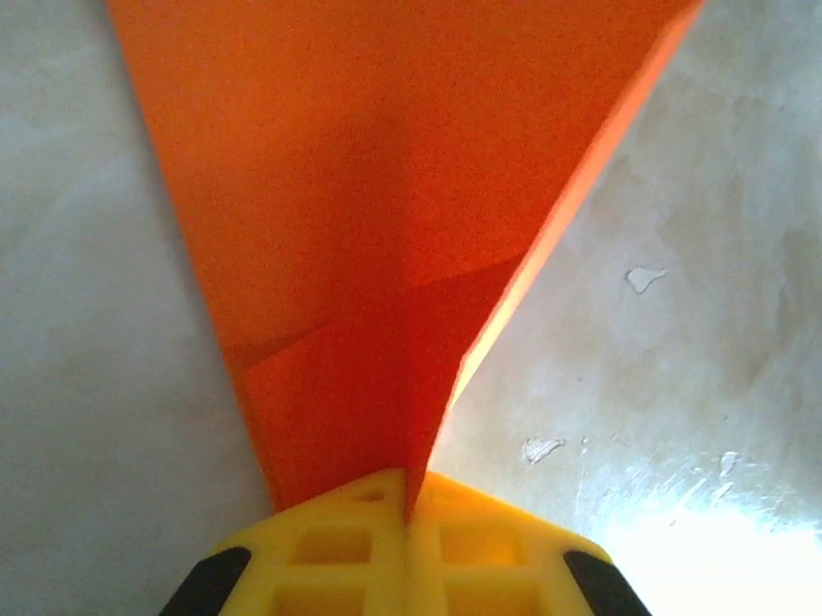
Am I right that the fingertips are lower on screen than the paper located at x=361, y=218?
yes

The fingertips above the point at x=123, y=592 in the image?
yes

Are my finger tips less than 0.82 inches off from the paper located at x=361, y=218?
no

